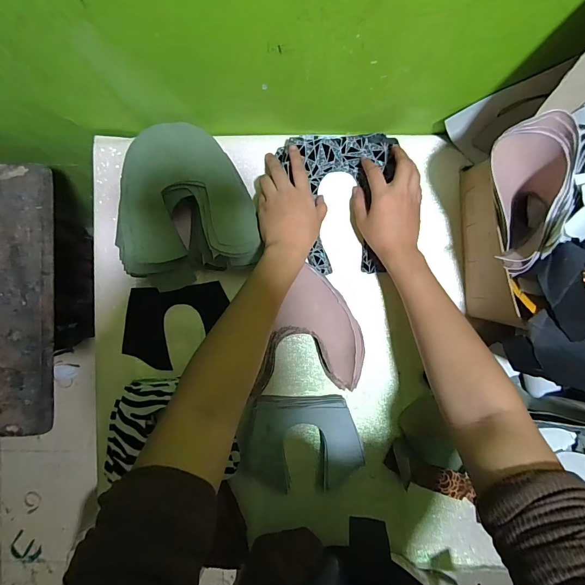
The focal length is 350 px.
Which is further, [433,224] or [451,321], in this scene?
[433,224]

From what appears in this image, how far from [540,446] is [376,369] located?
216 millimetres

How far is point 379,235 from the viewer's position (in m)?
0.428

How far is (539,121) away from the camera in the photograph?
0.324 meters

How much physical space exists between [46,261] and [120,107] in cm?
24.8

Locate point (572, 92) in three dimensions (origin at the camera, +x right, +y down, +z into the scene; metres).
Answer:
(0.240, -0.172, 0.297)

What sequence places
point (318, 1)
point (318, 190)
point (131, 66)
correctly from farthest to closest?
point (318, 190), point (131, 66), point (318, 1)

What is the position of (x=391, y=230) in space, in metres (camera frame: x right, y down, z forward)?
(0.121, -0.076, 0.422)

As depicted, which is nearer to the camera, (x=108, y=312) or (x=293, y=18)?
(x=293, y=18)

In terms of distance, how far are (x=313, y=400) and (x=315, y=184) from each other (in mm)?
294

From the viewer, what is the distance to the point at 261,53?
1.044ft

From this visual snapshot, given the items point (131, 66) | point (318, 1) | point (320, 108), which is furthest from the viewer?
point (320, 108)

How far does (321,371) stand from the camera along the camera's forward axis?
0.490 meters

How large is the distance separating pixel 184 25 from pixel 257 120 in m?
0.165

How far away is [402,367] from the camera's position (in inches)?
18.98

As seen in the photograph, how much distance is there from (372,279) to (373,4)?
301mm

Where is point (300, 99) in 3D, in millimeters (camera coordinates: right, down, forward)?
(9, -217, 390)

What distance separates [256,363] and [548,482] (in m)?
0.255

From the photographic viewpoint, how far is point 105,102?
407 millimetres

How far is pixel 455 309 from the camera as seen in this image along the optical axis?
1.253 feet

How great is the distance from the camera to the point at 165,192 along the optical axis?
0.433 meters

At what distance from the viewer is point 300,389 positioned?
490 mm

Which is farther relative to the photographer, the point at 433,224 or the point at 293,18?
the point at 433,224
